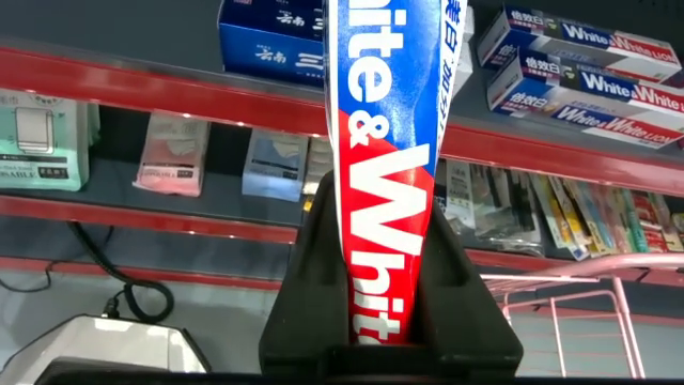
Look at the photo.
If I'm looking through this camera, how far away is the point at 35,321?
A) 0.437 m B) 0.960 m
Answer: B
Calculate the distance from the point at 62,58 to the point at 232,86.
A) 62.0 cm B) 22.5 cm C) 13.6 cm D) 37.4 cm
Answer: C
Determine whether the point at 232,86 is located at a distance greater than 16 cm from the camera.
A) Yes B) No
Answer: A
